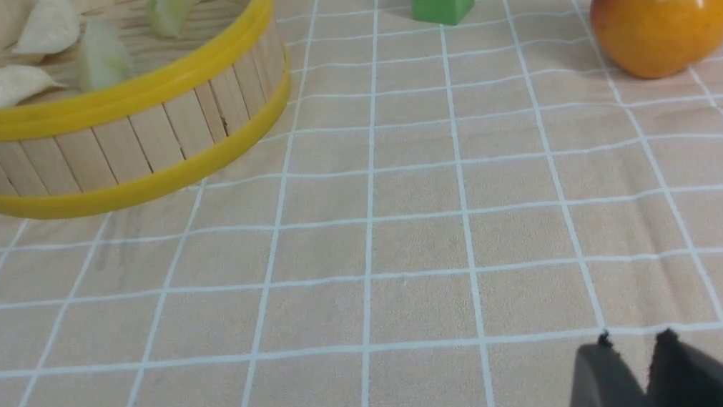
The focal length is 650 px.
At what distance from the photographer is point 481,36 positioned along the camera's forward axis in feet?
1.55

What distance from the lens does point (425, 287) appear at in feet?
0.99

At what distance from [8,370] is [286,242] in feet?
0.47

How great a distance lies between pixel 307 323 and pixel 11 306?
0.526 feet

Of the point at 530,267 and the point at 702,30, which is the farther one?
the point at 702,30

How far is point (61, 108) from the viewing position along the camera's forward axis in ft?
1.11

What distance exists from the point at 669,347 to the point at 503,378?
0.499ft

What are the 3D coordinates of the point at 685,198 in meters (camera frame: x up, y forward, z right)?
(0.002, 0.318, 0.158)

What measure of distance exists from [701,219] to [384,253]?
150 millimetres

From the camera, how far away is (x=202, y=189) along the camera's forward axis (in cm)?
38.6

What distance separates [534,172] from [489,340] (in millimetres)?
114

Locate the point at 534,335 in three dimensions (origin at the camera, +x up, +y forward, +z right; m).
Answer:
(-0.055, 0.271, 0.073)

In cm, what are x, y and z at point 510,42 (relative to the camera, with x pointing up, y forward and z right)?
(11.2, 45.8, 10.4)

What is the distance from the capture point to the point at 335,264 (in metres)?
0.32

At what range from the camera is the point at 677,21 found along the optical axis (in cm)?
36.6

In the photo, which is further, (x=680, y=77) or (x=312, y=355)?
(x=680, y=77)

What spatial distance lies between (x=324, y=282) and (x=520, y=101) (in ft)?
0.59

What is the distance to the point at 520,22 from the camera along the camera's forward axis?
47.9 centimetres

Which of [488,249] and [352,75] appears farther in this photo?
[352,75]

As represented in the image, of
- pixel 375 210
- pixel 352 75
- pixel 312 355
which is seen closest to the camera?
pixel 312 355

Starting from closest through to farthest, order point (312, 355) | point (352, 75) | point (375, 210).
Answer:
point (312, 355) → point (375, 210) → point (352, 75)

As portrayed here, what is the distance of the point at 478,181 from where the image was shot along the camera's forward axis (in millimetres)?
352

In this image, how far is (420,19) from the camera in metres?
0.50
